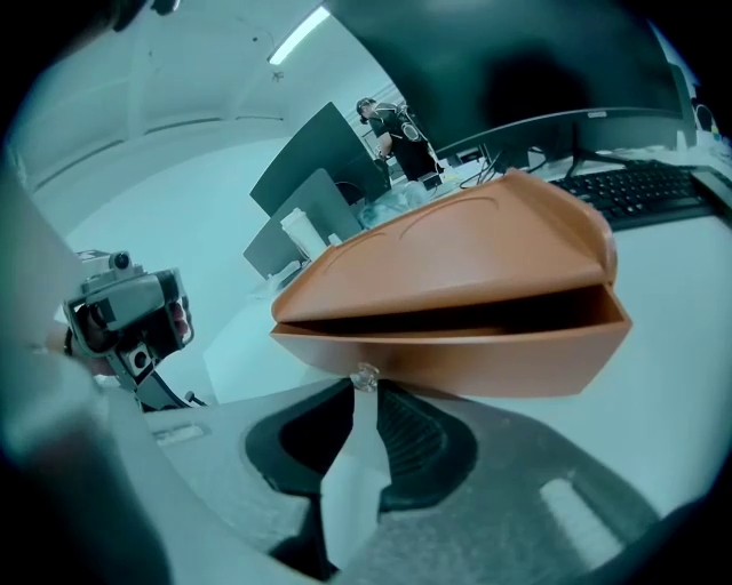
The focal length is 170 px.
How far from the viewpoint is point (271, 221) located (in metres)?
0.669

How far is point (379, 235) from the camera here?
0.191 metres

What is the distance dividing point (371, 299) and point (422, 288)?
0.033 m

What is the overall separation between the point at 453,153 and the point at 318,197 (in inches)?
17.67

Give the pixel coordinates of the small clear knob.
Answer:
(363, 376)

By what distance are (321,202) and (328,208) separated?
0.103ft

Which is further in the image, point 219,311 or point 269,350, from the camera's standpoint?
point 219,311

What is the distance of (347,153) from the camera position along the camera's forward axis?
552 mm

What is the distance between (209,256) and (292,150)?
0.986 m

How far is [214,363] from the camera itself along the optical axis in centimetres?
45.0

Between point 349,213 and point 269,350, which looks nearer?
point 269,350

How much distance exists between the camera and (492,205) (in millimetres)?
100

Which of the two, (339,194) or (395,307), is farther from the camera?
(339,194)

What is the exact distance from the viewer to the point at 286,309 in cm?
17.2

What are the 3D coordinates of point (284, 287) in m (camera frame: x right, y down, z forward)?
(-0.337, -0.015, 0.660)

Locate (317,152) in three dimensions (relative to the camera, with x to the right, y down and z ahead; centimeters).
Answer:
(-19.8, -55.0, 56.1)

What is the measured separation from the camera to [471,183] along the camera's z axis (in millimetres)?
382

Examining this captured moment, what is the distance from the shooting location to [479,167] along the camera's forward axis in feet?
1.669
